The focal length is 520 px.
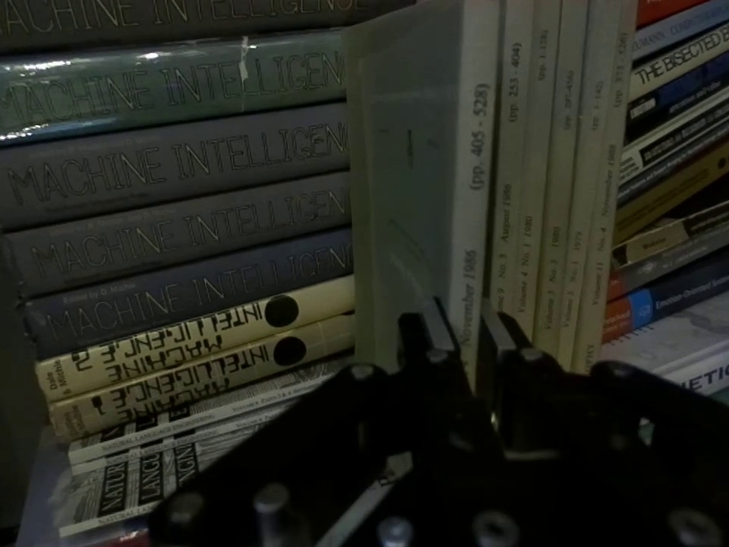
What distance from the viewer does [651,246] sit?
0.462 meters

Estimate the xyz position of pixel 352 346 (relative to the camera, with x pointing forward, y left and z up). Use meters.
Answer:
(0.385, 0.009, -0.054)

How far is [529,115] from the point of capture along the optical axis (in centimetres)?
18.5

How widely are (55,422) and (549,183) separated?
317mm

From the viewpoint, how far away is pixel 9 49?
258 millimetres

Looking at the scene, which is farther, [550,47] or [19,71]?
[19,71]

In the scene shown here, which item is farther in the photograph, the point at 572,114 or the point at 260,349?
the point at 260,349

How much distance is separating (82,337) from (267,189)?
0.474 ft

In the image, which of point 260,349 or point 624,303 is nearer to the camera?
point 260,349

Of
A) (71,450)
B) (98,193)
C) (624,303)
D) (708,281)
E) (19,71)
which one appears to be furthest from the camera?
(708,281)

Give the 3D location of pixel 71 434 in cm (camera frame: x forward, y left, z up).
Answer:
(32.7, 18.6, -10.2)

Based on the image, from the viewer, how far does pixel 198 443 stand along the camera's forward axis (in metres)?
0.345

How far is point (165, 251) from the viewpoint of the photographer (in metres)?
0.316

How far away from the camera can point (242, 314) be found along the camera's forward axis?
13.63 inches

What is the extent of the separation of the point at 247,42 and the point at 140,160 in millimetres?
91

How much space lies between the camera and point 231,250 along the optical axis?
33.3 cm

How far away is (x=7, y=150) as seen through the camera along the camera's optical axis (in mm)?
268

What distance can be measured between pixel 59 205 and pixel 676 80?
1.525 feet

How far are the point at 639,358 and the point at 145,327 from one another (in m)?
0.405

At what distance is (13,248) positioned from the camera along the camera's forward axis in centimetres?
28.5

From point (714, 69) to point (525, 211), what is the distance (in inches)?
14.79

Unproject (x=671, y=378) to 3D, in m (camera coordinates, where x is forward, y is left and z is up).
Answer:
(0.436, -0.255, -0.087)

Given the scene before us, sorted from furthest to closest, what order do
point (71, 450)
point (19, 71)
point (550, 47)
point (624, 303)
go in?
point (624, 303) > point (71, 450) > point (19, 71) > point (550, 47)
